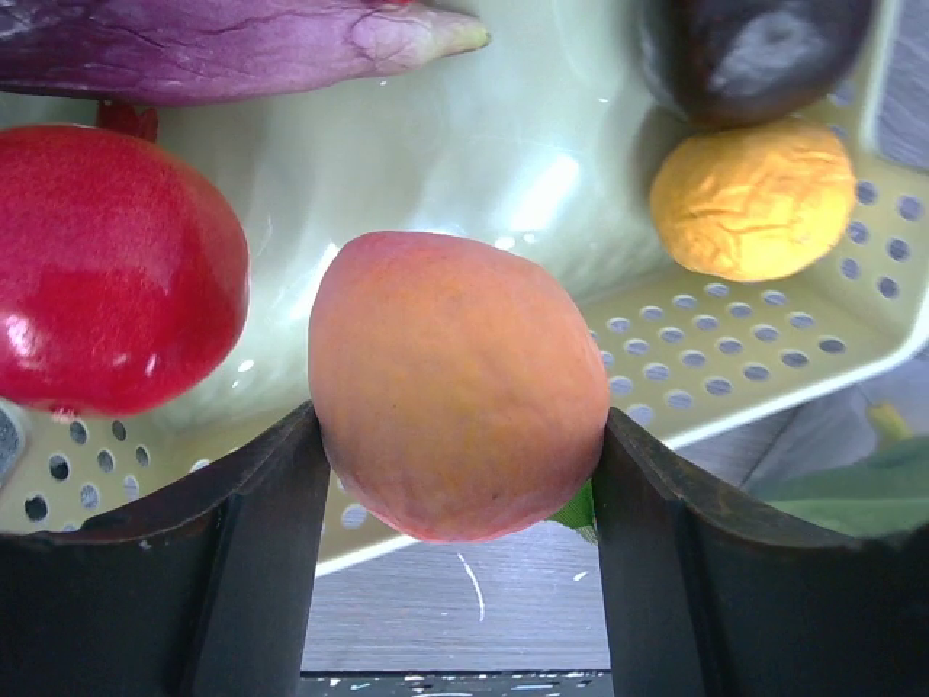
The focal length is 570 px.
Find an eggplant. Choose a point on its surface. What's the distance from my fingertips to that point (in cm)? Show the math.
Where the fingertips would meet: at (456, 415), depth: about 14.9 cm
Eggplant: at (730, 64), depth: about 15.6 cm
Forward = object depth - fingertip depth = 15.6 - 14.9 = 0.7 cm
Right of the fingertips: about 7.6 cm
Down from the fingertips: about -9.6 cm
Straight-line distance = sqrt(forward^2 + right^2 + down^2) = sqrt(0.7^2 + 7.6^2 + (-9.6)^2) = 12.3 cm
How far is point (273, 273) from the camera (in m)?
0.208
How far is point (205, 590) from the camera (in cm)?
7.4
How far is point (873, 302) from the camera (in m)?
0.198
